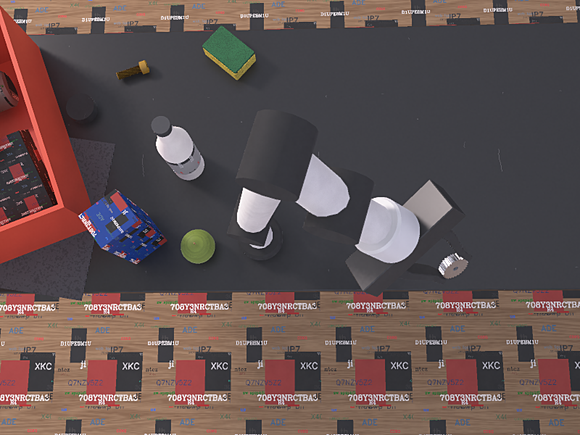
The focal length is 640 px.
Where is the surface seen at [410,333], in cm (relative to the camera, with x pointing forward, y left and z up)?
(198.6, -37.4, -35.8)

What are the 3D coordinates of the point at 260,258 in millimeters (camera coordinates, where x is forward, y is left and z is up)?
(1172, 54, -75)

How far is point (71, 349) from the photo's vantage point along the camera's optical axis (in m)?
2.02

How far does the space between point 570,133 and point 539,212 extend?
16.8cm

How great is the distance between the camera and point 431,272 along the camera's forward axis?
0.88m

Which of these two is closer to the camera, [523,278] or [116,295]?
[523,278]

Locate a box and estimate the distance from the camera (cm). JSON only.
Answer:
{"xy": [122, 228], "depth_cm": 101.8}

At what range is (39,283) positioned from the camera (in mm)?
1208

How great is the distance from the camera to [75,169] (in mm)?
1224

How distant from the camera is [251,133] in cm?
60.9

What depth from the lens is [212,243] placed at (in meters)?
1.17

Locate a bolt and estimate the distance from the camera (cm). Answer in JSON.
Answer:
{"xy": [134, 70], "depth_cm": 126.9}

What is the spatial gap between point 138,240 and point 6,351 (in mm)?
1185

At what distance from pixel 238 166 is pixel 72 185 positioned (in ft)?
1.01

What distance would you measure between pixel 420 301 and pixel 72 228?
1179mm

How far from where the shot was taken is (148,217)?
1199 millimetres

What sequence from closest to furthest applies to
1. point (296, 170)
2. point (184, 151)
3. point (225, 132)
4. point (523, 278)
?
point (296, 170), point (184, 151), point (523, 278), point (225, 132)

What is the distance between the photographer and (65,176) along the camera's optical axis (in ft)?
3.73

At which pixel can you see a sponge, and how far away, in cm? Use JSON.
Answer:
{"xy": [229, 52], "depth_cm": 124.8}

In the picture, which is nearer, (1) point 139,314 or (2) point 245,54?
(2) point 245,54

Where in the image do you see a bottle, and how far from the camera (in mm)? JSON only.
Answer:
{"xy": [177, 148], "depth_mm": 1084}
